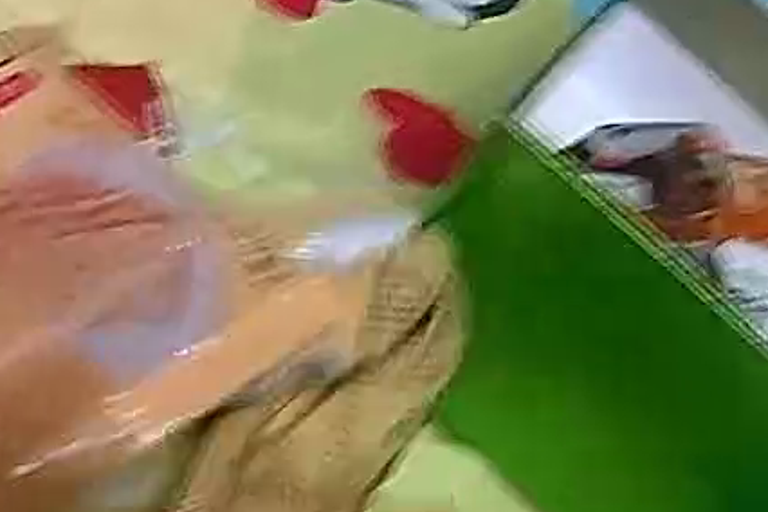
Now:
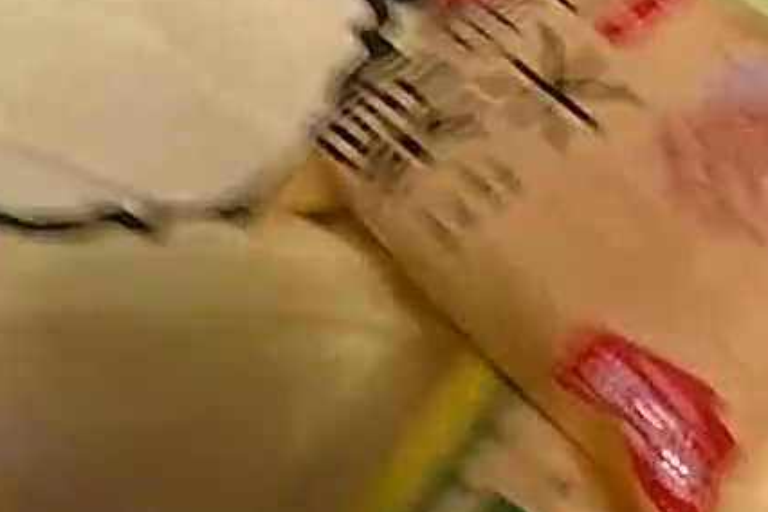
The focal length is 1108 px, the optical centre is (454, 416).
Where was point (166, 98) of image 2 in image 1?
out of view
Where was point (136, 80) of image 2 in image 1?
out of view
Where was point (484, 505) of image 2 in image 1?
out of view
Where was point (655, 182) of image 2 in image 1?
out of view
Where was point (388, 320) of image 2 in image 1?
out of view
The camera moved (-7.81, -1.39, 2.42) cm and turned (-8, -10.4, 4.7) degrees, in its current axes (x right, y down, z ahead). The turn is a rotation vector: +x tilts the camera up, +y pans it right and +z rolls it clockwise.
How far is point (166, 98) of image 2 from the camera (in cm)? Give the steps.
Same point in image 1: out of view, so can't triangulate
Depth ≈ 15.6 cm
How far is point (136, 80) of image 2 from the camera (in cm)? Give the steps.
Same point in image 1: out of view, so can't triangulate
Depth ≈ 15.4 cm
